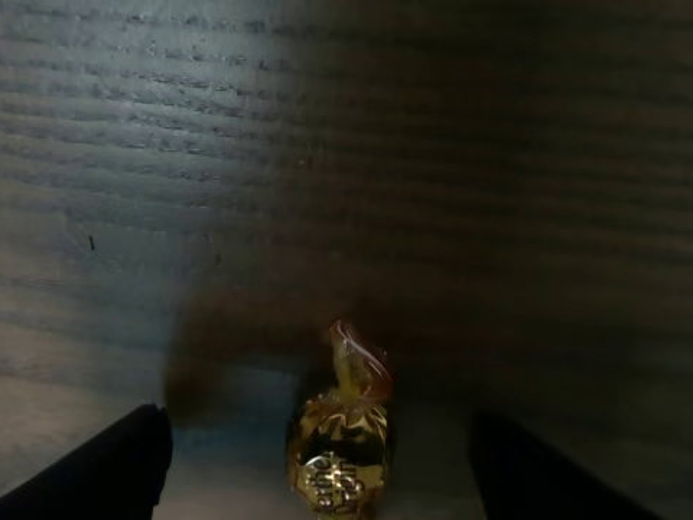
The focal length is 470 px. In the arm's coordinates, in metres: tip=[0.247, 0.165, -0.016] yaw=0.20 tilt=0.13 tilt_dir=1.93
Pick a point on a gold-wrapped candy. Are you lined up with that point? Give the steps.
Gold-wrapped candy: pixel (340, 428)
Where the gripper would land: (328, 409)
Offset right in the picture ≈ 0.002 m
Offset up in the picture ≈ 0.005 m (measured parallel to the ground, though from here the point appears below the landing spot)
Picture right, in the arm's axes = (cos(yaw), sin(yaw)) = (cos(0.20), sin(0.20)) = (0.980, 0.199)
Picture up, in the arm's axes = (-sin(yaw), cos(yaw)) = (-0.199, 0.980)
Move = offset right * picture right + offset up * picture up = 0.002 * (0.980, 0.199) + 0.005 * (-0.199, 0.980) = (0.001, 0.005) m
New position = tip + move = (0.247, 0.165) + (0.001, 0.005) = (0.248, 0.170) m
Length of the move = sqrt(0.001^2 + 0.005^2) = 0.005 m
Lined up (within 0.02 m)? 0.005 < 0.02, so yes
